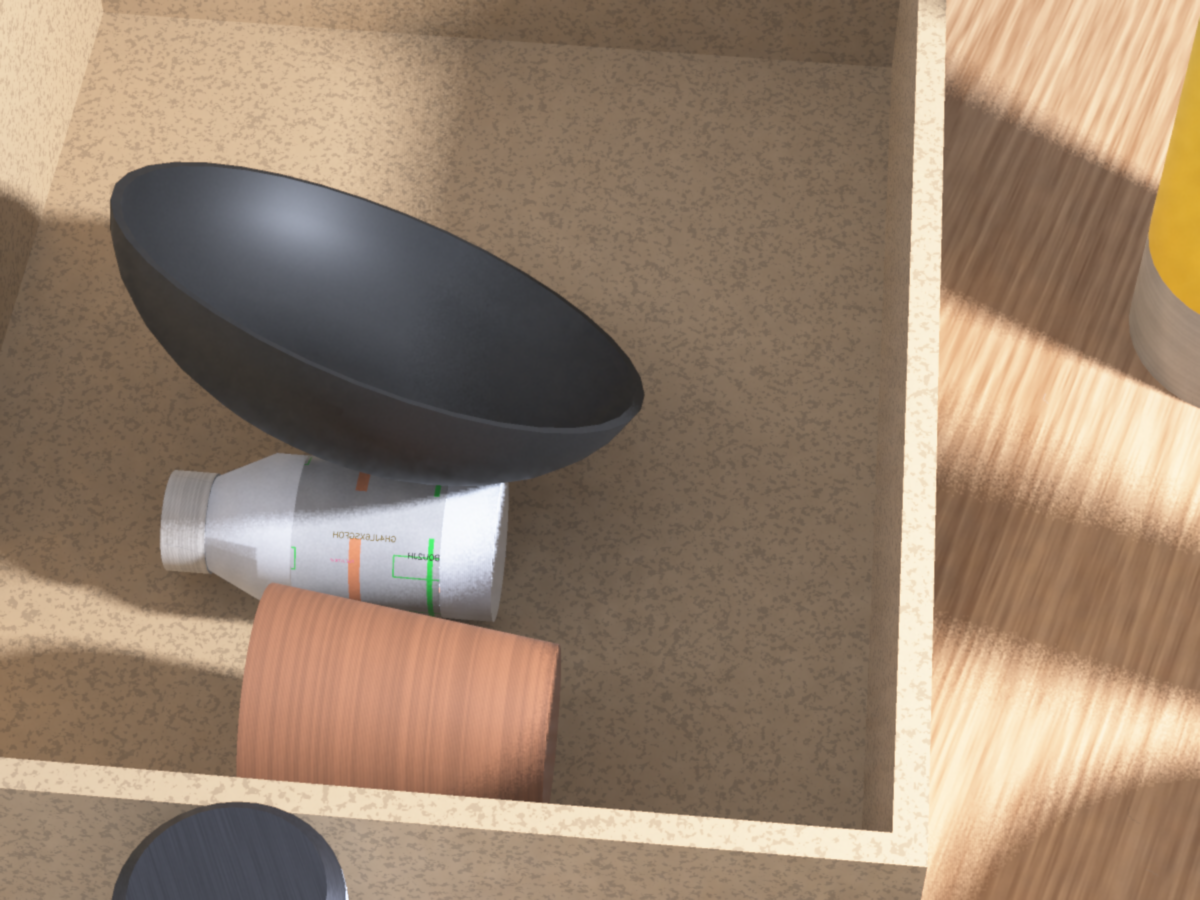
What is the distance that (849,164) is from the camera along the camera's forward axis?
3.090 feet

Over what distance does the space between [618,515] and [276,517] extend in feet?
0.37

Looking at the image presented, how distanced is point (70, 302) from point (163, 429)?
64 mm

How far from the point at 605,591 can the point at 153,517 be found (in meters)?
0.14

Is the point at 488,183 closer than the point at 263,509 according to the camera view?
No

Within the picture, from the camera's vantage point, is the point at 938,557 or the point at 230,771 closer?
the point at 230,771

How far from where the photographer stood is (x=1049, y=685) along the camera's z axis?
81.2cm

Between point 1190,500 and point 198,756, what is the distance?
1.035 ft

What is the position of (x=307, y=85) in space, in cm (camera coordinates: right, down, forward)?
(-10.3, -12.8, 96.4)

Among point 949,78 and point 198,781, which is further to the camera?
point 949,78

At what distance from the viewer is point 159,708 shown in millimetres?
801

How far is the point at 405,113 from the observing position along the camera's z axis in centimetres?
95.6

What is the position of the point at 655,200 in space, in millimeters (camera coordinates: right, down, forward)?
(19, -85, 930)

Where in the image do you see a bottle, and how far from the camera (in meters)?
[341,535], 0.791 meters

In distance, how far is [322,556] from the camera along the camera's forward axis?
0.79m

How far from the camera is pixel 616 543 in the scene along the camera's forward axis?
33.07 inches

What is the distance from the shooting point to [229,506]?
799 mm

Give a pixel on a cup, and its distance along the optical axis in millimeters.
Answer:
(395,701), 728 millimeters

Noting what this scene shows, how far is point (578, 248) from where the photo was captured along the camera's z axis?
36.08 inches
